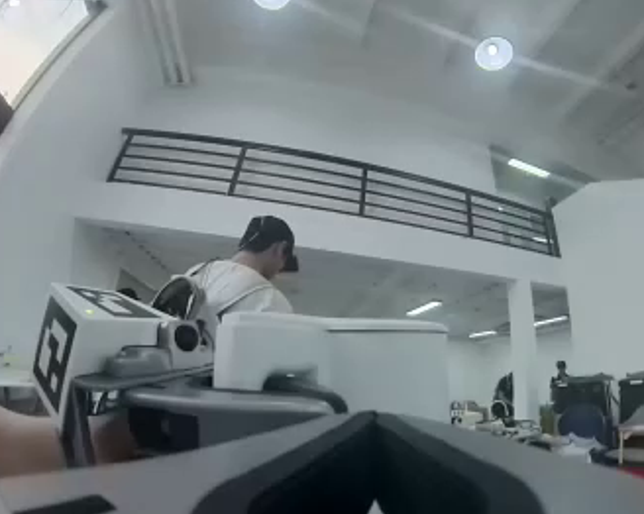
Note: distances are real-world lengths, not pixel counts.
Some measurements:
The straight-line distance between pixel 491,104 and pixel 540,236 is 218 centimeters.
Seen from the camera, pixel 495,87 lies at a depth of 358 centimeters.
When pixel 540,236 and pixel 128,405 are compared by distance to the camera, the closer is pixel 128,405.
